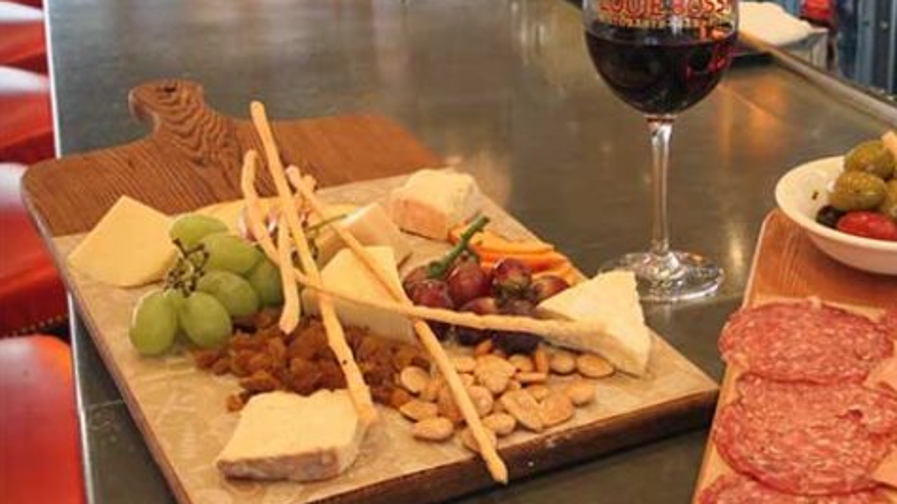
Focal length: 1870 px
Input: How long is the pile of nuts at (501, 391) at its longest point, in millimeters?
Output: Around 105 millimeters long.
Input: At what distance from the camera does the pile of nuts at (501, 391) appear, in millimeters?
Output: It's 874 millimeters away.
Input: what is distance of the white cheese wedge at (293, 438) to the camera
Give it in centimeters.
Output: It's 81.2 centimeters away.
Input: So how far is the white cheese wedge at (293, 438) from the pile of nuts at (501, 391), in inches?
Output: Roughly 4.2 inches in a straight line.
